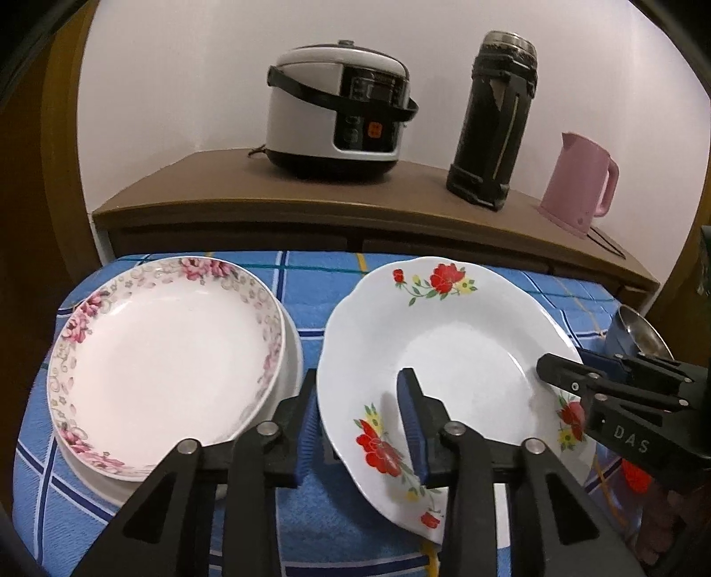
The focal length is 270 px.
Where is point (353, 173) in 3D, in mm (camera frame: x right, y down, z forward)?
(-6, -179, 339)

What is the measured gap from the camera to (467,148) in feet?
1.213

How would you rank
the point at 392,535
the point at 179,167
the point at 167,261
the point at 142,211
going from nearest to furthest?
the point at 392,535 → the point at 167,261 → the point at 142,211 → the point at 179,167

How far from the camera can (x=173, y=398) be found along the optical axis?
0.423 feet

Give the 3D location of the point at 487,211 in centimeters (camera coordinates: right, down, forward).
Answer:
(20.5, -15.0, 38.2)

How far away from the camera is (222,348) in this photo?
0.545 feet

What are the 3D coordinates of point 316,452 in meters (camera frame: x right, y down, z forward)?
(-0.022, 0.076, 0.127)

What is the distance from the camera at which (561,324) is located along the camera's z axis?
0.256 meters

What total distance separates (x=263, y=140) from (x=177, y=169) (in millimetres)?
249

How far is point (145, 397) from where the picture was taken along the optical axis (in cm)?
12.3

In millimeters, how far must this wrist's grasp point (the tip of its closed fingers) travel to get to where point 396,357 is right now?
30

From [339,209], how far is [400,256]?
86 mm

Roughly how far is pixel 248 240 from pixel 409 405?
27.3 centimetres

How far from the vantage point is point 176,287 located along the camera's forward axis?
0.184 metres

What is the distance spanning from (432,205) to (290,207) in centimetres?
18.4

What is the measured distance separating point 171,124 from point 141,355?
504mm

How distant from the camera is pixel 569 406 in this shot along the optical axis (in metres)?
0.127

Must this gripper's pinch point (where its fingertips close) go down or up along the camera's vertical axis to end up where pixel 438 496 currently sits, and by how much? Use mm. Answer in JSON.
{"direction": "down", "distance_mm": 47}

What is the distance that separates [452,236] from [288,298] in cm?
22.3

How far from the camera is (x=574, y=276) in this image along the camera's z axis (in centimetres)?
40.6

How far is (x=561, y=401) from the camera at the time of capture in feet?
0.435

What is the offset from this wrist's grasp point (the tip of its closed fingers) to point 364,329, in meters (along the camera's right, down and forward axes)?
(0.003, -0.023, 0.008)

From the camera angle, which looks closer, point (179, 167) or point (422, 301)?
point (422, 301)

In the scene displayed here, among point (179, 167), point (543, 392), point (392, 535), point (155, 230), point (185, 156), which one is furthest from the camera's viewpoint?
point (185, 156)

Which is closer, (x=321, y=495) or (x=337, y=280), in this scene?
(x=321, y=495)

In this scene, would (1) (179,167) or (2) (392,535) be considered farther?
(1) (179,167)

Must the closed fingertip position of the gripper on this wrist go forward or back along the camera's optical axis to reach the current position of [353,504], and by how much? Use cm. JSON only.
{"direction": "back", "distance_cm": 2.4}
